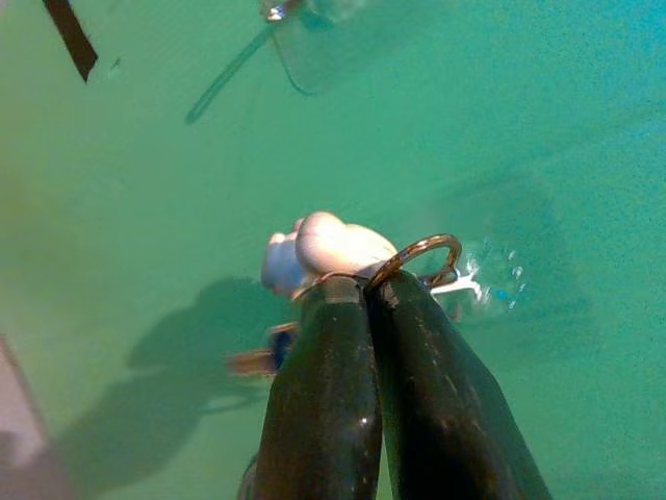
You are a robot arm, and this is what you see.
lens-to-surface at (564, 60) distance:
11.7 cm.
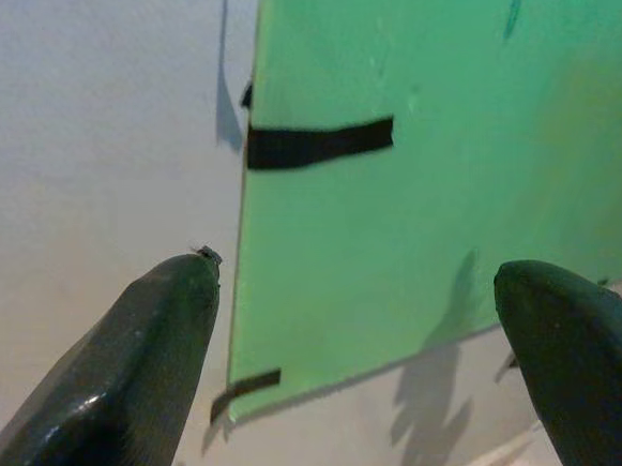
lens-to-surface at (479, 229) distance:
27.3 cm.
